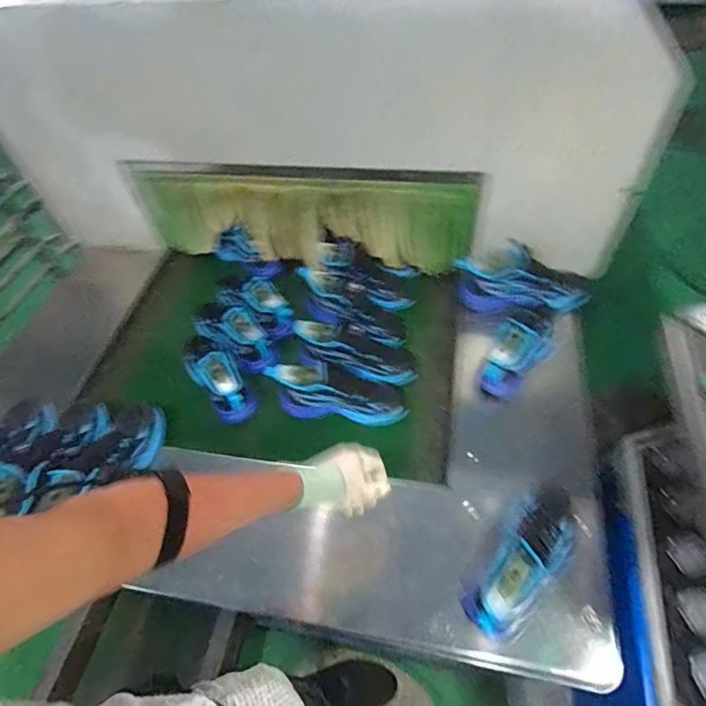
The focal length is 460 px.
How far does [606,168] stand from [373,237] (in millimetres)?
497

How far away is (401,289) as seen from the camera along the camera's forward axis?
110.4 centimetres

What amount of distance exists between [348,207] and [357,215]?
0.091 feet

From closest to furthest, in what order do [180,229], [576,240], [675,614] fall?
[675,614] → [576,240] → [180,229]

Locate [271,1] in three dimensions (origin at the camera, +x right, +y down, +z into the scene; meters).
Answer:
(-0.140, -0.605, 0.793)

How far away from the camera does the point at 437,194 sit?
1.02 metres

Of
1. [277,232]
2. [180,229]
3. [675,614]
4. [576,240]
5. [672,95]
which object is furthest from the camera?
[180,229]

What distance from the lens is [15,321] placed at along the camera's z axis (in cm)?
135.4

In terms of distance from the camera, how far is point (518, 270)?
0.97 m

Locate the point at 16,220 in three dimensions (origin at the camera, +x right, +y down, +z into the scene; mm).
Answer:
(-941, -372, 1291)

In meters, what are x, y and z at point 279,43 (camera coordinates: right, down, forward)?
(-0.142, -0.596, 0.889)

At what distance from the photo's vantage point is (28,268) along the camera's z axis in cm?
139.2

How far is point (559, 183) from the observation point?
942mm

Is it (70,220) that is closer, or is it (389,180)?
(389,180)

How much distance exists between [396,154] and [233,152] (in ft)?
1.29

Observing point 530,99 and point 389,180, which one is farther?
point 389,180

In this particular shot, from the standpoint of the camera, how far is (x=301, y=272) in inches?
41.16

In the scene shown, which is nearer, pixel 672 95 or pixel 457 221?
pixel 672 95

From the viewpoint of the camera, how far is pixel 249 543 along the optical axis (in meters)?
0.82

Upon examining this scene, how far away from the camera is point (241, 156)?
1124 mm

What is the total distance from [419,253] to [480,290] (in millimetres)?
184

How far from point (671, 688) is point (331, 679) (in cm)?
86.4

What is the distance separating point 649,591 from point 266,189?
1061 mm
